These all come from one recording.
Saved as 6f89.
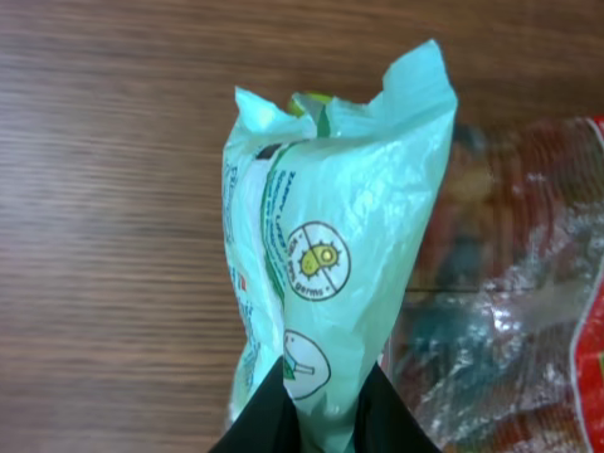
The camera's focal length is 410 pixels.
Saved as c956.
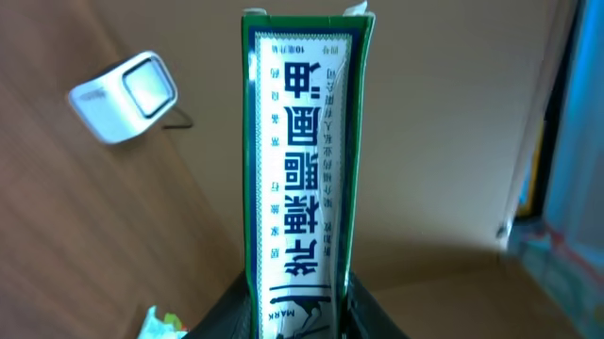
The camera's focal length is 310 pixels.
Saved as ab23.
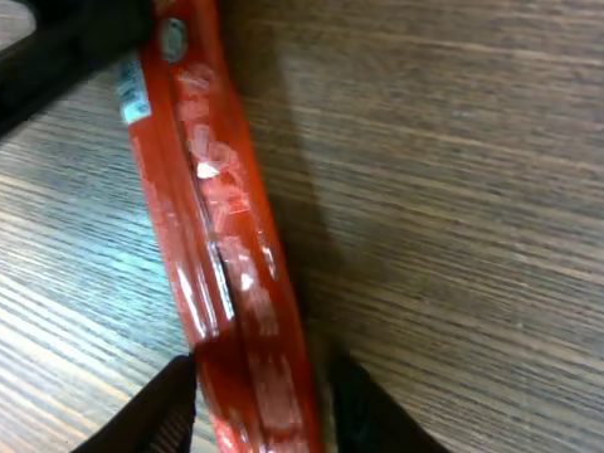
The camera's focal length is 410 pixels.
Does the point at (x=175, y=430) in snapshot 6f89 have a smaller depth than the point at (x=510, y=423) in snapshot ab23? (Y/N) N
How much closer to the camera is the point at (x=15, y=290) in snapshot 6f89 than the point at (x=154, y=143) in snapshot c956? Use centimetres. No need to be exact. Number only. 42
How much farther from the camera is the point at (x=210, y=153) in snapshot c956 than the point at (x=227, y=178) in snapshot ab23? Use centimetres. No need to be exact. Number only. 58
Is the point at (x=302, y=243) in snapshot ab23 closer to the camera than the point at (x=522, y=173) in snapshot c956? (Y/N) Y
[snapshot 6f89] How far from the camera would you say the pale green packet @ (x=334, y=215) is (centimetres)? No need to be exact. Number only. 7
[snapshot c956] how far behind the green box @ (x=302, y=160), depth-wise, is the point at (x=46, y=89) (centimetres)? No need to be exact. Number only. 29
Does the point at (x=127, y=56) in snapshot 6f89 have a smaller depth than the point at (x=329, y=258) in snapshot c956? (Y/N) N
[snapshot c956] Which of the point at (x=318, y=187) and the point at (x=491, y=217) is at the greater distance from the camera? point at (x=491, y=217)
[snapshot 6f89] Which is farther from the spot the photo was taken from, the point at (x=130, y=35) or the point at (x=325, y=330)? point at (x=130, y=35)
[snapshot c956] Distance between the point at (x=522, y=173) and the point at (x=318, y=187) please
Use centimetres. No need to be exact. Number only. 82
